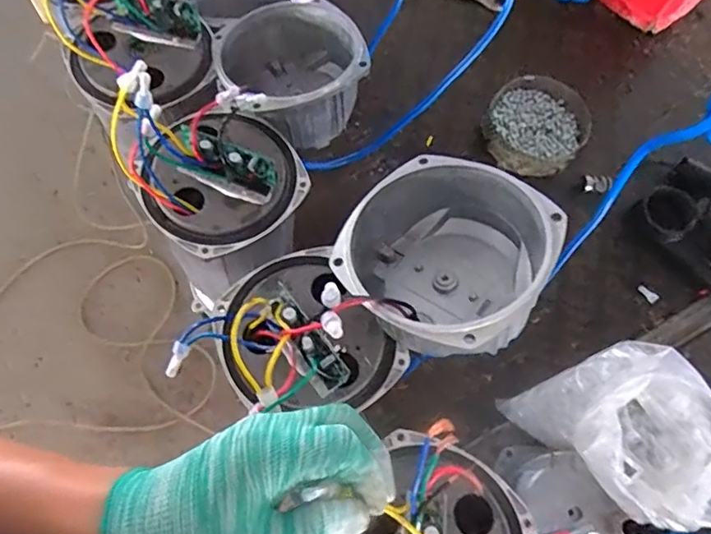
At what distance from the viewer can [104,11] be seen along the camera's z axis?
49.0 centimetres

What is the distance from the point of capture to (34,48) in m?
1.571

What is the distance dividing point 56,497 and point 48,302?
4.685 feet

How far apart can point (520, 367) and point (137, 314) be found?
1.148 metres

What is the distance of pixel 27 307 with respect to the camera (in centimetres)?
149.2

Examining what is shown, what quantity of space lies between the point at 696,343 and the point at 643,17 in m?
0.527

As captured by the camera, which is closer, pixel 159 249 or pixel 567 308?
pixel 567 308

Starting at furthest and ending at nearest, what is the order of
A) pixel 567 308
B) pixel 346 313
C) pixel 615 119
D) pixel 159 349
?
pixel 159 349 → pixel 615 119 → pixel 567 308 → pixel 346 313

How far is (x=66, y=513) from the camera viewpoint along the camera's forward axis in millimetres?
268

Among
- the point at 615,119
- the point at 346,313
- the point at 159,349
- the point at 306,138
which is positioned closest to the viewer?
the point at 346,313

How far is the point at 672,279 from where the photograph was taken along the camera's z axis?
70.8 cm

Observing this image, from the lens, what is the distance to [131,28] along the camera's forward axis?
19.84 inches

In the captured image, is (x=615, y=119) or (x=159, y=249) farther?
(x=159, y=249)

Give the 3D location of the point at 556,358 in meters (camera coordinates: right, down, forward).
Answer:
(0.246, 0.113, 0.657)

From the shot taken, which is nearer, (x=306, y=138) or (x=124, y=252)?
(x=306, y=138)

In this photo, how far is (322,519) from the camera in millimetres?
270

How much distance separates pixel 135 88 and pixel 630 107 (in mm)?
739

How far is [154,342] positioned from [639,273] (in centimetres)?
120.0

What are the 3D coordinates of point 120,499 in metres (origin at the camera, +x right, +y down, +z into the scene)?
(-0.125, 0.123, 0.270)

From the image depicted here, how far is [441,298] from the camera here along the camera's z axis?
0.403 m

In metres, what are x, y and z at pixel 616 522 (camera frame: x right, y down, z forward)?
(0.248, 0.244, 0.511)

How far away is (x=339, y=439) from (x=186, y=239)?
8.86 inches

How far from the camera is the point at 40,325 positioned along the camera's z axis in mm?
1446
